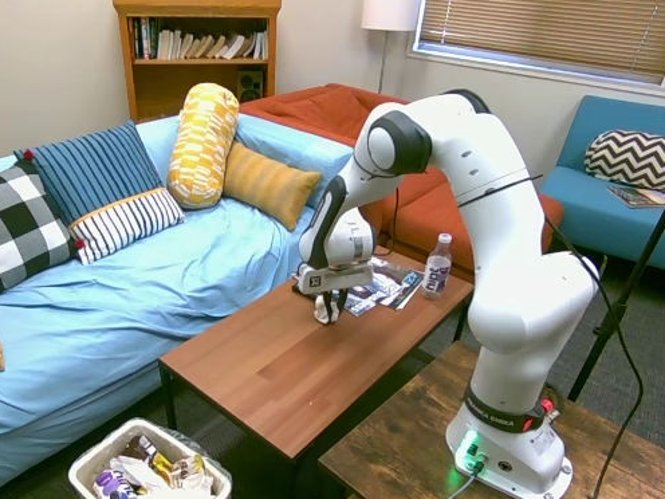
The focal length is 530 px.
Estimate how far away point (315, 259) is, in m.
1.19
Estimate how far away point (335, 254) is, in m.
1.19
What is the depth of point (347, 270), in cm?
138.0
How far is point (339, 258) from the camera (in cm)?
120.0
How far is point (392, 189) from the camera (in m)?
1.05
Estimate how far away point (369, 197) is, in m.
1.06
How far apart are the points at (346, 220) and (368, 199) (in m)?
0.17
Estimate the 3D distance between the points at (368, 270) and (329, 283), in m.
0.11
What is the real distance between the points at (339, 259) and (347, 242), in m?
0.04
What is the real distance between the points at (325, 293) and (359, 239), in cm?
24.3
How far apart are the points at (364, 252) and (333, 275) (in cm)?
17.4
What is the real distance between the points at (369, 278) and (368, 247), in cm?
20.4
